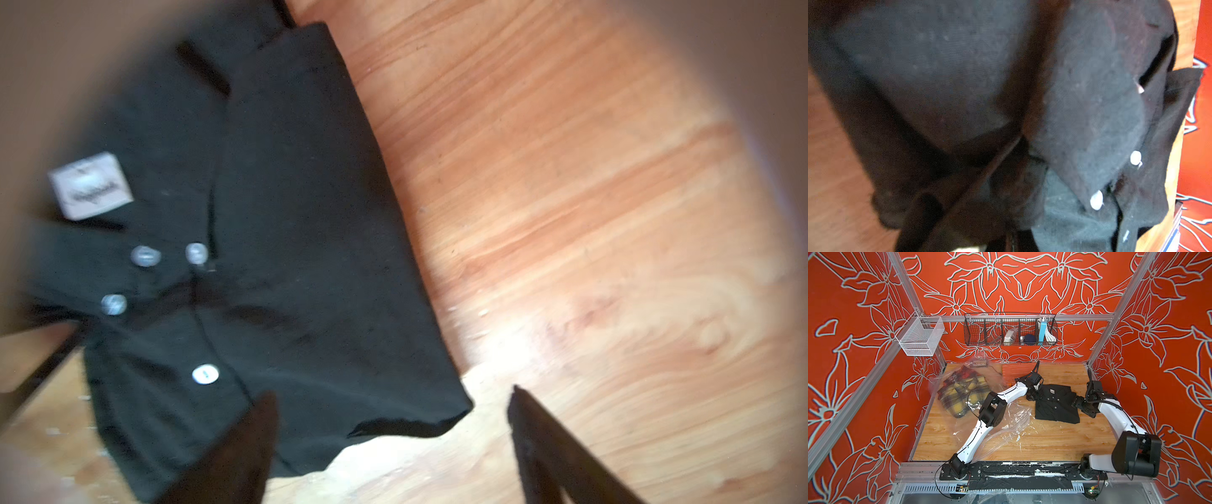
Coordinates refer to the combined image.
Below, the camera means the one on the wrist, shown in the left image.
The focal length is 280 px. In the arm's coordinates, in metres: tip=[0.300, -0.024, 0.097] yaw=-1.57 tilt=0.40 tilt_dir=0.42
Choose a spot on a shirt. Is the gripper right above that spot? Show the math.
Shirt: at (283, 219)
Going straight down, the gripper lands at: (418, 323)
Offset right in the image ≈ -0.080 m
Offset up in the image ≈ 0.058 m
Image right, in the arm's axes = (cos(yaw), sin(yaw)) = (cos(-1.57), sin(-1.57)) = (0.001, -1.000)
Image up, in the arm's axes = (-sin(yaw), cos(yaw)) = (1.000, 0.001)
Move = offset right * image right + offset up * image up = -0.080 * (0.001, -1.000) + 0.058 * (1.000, 0.001) = (0.058, 0.080) m
Target = tip + move = (0.300, -0.024) + (0.058, 0.080) = (0.358, 0.056) m
Length of the move = sqrt(0.058^2 + 0.080^2) = 0.099 m
Lined up (within 0.02 m)? 0.099 >= 0.02, so no
